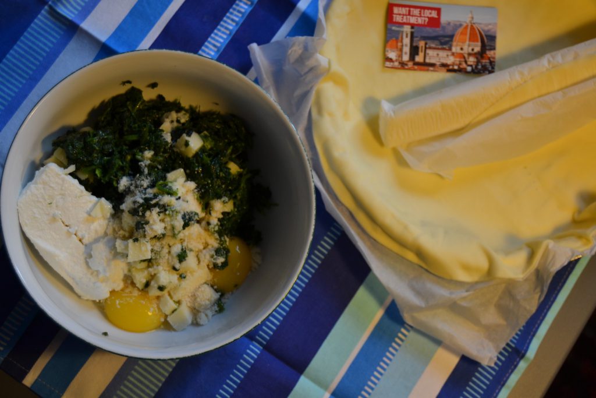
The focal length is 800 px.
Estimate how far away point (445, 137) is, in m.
0.674
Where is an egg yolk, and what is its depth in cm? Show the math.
Pixel: (132, 311)
Edge pixels: (103, 302), (163, 319)
Span in pixels = √((163 − 103)² + (319 − 302)²) = 62 px
Physical span ≈ 4.4 cm
Depth = focal length × physical span ÷ span in pixels = 800 × 4.4 ÷ 62 = 56.8 cm
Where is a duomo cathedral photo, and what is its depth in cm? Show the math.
Pixel: (444, 54)
Edge pixels: (385, 50), (495, 50)
Span in pixels = 495 − 385 = 110 px
Physical span ≈ 9.5 cm
Depth = focal length × physical span ÷ span in pixels = 800 × 9.5 ÷ 110 = 69.1 cm
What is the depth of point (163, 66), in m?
0.569
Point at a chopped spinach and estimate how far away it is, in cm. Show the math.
Pixel: (145, 134)
Edge pixels: (68, 130), (269, 192)
Span in pixels = √((269 − 68)² + (192 − 130)²) = 210 px
Physical span ≈ 15.0 cm
Depth = focal length × physical span ÷ span in pixels = 800 × 15.0 ÷ 210 = 57.1 cm
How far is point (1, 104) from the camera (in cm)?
64.2
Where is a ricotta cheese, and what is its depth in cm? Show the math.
Pixel: (68, 232)
Edge pixels: (35, 173), (105, 296)
Span in pixels = √((105 − 35)² + (296 − 173)²) = 142 px
Physical span ≈ 9.7 cm
Depth = focal length × physical span ÷ span in pixels = 800 × 9.7 ÷ 142 = 54.6 cm
